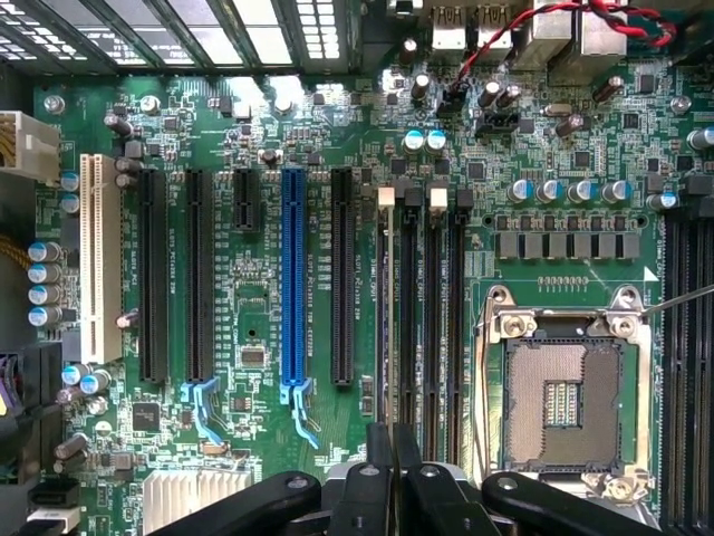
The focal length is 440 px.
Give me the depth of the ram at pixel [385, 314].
19.1 cm
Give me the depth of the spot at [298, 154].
19.1 cm
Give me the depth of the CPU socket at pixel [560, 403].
19.0 cm
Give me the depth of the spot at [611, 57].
16.2 cm
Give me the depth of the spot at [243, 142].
19.1 cm
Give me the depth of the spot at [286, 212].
18.3 cm
